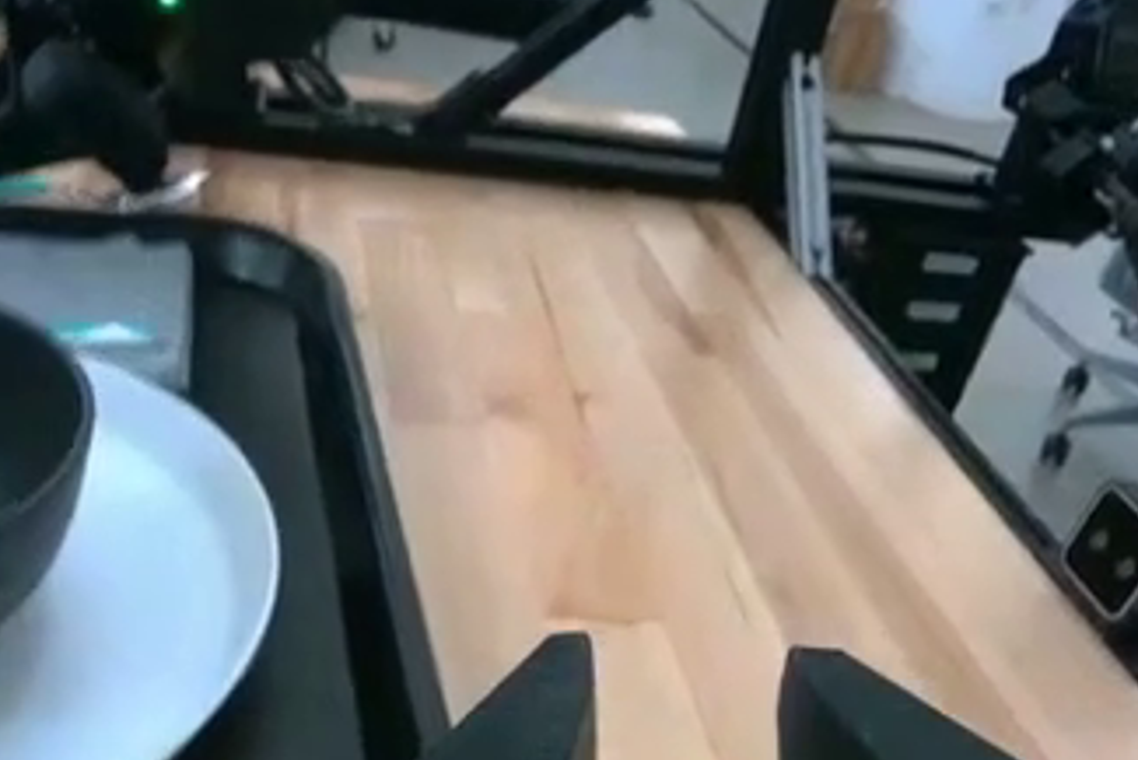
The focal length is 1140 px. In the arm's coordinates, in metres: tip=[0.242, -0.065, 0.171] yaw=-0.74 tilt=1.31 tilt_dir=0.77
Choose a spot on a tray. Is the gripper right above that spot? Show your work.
Tray: pixel (334, 716)
Where the gripper would land: below the picture
Offset right in the picture ≈ -0.047 m
Offset up in the picture ≈ 0.134 m
Picture right, in the arm's axes = (cos(yaw), sin(yaw)) = (cos(-0.74), sin(-0.74)) = (0.738, -0.674)
Picture up, in the arm's axes = (-sin(yaw), cos(yaw)) = (0.674, 0.738)
Move = offset right · picture right + offset up · picture up = -0.047 · (0.738, -0.674) + 0.134 · (0.674, 0.738) = (0.056, 0.131) m
Target = tip + move = (0.242, -0.065) + (0.056, 0.131) = (0.298, 0.066) m
Distance to move = √(0.056² + 0.131²) = 0.142 m
Lined up (within 0.02 m)? 0.142 ≥ 0.02, so no
